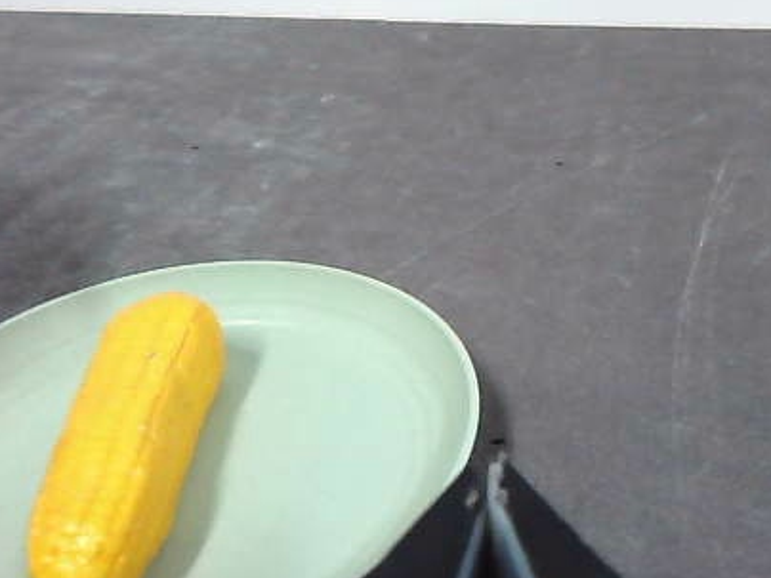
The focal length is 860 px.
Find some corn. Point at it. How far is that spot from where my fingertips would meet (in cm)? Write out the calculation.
Where the fingertips would meet: pixel (487, 485), depth: about 13.4 cm
Corn: pixel (123, 454), depth: about 25.3 cm
Ahead = object depth - fingertip depth = 25.3 - 13.4 = 11.9 cm
Right of the fingertips: about -10.7 cm
Down from the fingertips: about 1.4 cm
Total distance = sqrt(ahead^2 + right^2 + down^2) = sqrt(11.9^2 + (-10.7)^2 + 1.4^2) = 16.1 cm
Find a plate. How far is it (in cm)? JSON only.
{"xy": [344, 416], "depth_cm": 31.7}
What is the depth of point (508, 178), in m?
0.492
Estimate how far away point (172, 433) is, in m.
0.276
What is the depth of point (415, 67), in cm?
65.5
